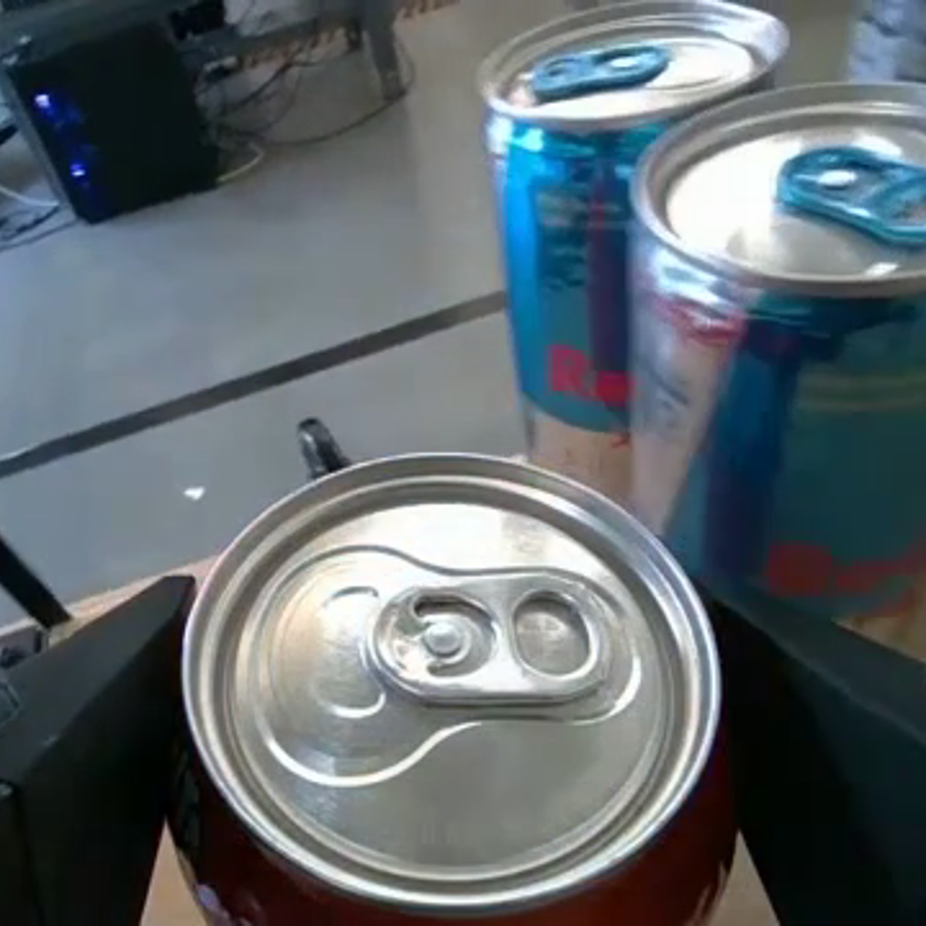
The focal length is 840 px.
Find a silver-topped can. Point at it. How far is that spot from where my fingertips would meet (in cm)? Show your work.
Where the fingertips would meet: at (440, 616), depth ≈ 11.0 cm
Silver-topped can: at (857, 207), depth ≈ 10.5 cm
Forward = object depth - fingertip depth = 10.5 - 11.0 = -0.5 cm
Right of the fingertips ≈ 5.3 cm
Down from the fingertips ≈ -5.3 cm
Total distance = √(forward² + right² + down²) = √((-0.5)² + 5.3² + (-5.3)²) = 7.5 cm
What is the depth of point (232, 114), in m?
2.971
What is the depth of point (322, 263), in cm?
218.5
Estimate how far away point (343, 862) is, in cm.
7.5
